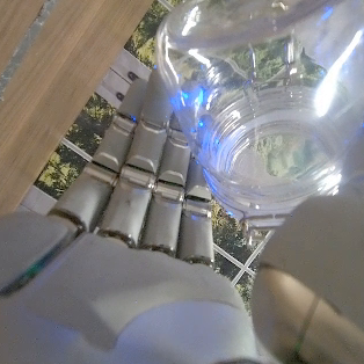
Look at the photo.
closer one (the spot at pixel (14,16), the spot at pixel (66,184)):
the spot at pixel (14,16)
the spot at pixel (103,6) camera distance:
38.0 cm
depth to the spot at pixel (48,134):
48.4 cm
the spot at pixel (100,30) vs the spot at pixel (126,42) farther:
the spot at pixel (126,42)
